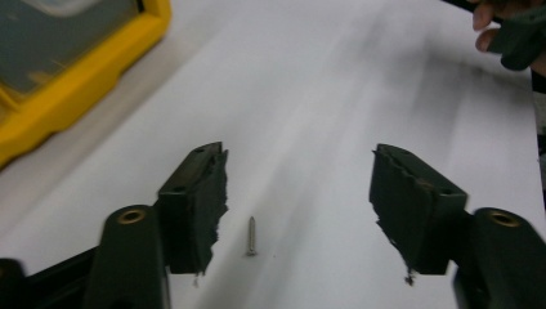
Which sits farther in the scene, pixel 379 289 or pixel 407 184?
pixel 379 289

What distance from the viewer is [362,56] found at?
0.280 metres

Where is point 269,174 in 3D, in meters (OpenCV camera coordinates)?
(-0.002, 0.014, 0.199)

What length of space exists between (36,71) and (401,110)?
27.1 centimetres

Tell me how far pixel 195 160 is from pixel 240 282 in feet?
0.335

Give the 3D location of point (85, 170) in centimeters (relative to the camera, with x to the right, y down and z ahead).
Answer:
(-12.1, 1.0, 18.0)

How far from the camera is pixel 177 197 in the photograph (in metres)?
0.071

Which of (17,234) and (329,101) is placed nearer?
(17,234)

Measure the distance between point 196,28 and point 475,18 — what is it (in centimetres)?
25.1

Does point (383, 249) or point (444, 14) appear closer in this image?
point (383, 249)

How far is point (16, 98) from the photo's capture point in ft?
0.534

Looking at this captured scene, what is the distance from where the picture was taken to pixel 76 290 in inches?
2.43

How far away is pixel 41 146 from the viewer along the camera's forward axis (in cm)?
18.3

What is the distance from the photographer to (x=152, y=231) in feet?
0.213

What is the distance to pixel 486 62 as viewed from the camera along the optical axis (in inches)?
12.04

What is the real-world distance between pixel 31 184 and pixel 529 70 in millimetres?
471

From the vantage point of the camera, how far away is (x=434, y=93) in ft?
0.879

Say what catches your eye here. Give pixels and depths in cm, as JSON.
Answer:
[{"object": "small metal screw", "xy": [251, 236], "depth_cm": 17.4}]
